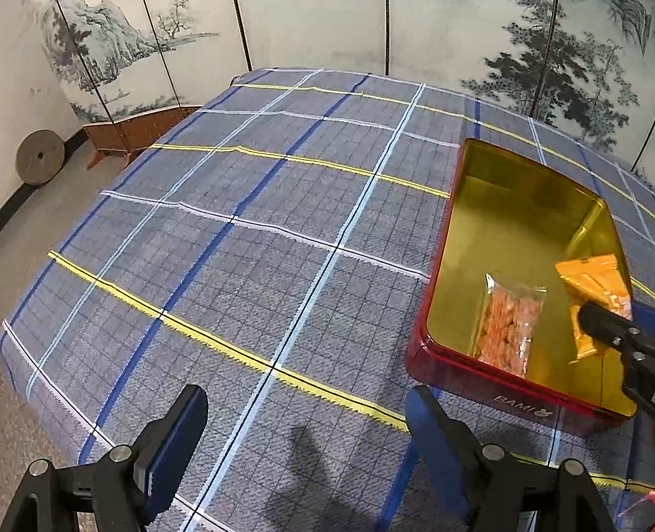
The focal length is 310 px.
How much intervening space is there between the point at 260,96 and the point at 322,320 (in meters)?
0.425

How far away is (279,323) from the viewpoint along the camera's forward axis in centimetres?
21.3

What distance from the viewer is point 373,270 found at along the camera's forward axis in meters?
0.238

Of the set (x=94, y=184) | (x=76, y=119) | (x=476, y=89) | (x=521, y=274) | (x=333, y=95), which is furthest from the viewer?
(x=76, y=119)

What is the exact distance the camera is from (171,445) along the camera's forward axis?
0.069 m

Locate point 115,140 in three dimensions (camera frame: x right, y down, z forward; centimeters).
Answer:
(-127.5, -82.9, 150.3)

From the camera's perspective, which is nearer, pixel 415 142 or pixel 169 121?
pixel 415 142

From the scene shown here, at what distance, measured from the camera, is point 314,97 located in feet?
1.467

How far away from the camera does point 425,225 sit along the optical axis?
267mm

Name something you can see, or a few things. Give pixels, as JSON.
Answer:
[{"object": "orange snack packet", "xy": [595, 287]}]

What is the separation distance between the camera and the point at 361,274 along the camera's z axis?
0.236 m

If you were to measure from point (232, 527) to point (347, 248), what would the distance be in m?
0.216

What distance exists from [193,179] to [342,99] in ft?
0.865

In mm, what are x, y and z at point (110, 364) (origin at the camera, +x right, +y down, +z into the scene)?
(-169, 72, 193)

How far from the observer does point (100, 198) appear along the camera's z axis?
0.329 metres

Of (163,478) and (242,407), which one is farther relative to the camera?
(242,407)

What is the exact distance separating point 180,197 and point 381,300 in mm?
237

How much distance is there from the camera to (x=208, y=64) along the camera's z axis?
102.5cm
